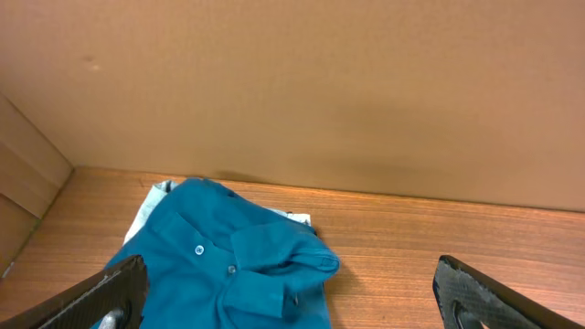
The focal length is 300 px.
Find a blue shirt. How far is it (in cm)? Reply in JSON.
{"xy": [240, 263], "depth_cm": 34.4}
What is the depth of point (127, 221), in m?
0.52
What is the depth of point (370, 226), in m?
0.50
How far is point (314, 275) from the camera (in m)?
0.36
